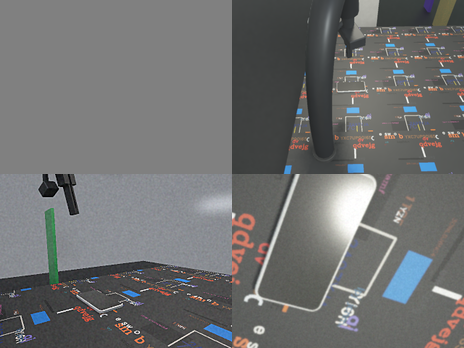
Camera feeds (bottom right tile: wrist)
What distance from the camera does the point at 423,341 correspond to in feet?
1.314

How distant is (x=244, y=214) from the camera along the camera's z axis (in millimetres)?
284

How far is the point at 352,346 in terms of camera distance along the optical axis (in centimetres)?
37.7

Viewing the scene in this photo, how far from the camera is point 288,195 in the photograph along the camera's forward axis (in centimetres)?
28.1

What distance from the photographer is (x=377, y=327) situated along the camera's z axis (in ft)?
1.227

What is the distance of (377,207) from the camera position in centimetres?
31.3

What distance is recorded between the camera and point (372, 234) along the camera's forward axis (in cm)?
32.3
